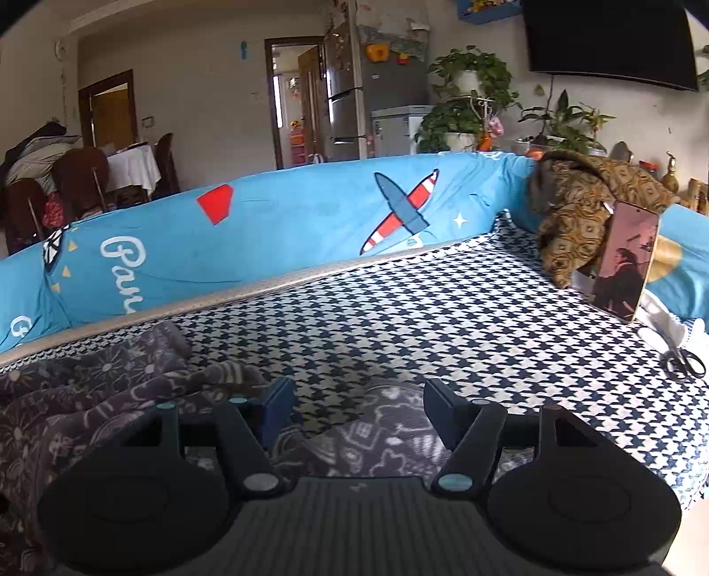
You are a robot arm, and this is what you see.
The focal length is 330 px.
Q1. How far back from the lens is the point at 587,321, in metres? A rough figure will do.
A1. Approximately 0.34 metres.

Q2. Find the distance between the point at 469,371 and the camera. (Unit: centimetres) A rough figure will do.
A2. Approximately 31 centimetres.

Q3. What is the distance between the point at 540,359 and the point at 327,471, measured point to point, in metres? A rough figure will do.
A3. Approximately 0.24 metres.

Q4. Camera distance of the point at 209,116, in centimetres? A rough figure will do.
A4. Approximately 318 centimetres.

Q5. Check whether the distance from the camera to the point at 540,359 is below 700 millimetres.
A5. Yes.

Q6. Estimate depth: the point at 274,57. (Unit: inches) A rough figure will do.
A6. Approximately 130 inches.

